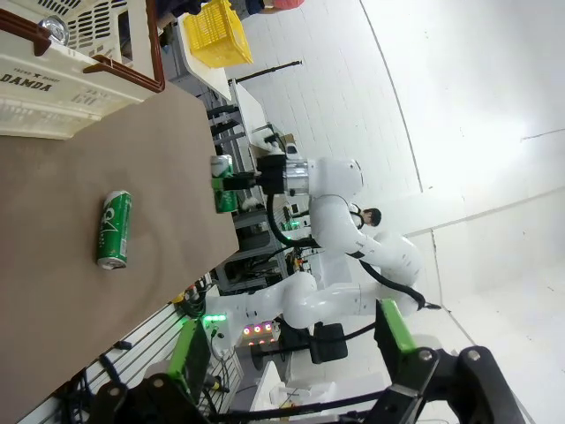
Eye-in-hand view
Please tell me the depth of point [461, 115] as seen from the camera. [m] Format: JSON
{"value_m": 3.015}
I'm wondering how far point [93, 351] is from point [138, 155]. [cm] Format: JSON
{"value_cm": 46.6}
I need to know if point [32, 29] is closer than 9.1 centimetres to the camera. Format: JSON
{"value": false}
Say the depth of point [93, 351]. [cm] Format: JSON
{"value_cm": 42.5}
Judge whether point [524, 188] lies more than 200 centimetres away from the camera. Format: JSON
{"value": true}
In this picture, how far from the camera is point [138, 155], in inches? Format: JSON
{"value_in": 28.0}
